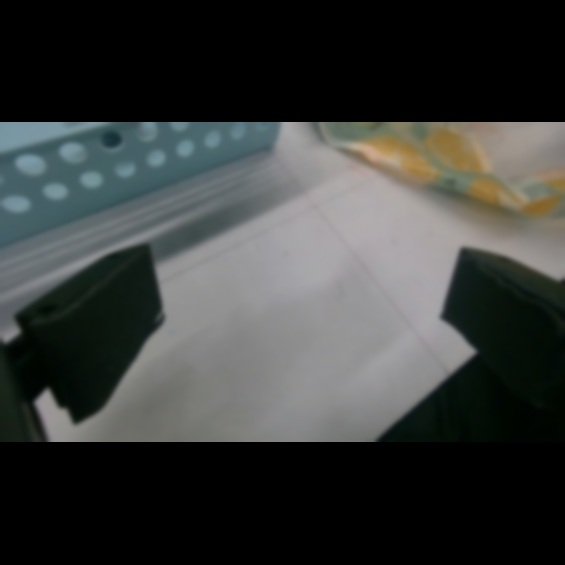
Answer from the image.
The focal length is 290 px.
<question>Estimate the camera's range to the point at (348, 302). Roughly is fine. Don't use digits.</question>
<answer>Fourteen centimetres.</answer>
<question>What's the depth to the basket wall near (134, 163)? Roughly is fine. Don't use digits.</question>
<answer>Thirteen centimetres.</answer>
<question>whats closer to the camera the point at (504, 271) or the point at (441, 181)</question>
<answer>The point at (504, 271).</answer>
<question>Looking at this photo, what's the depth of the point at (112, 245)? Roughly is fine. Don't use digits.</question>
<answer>Fourteen centimetres.</answer>
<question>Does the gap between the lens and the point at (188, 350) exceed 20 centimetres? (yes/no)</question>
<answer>No.</answer>
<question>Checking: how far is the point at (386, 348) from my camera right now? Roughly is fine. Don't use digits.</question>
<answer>Fourteen centimetres.</answer>
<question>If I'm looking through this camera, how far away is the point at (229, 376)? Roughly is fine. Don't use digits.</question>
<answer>Twelve centimetres.</answer>
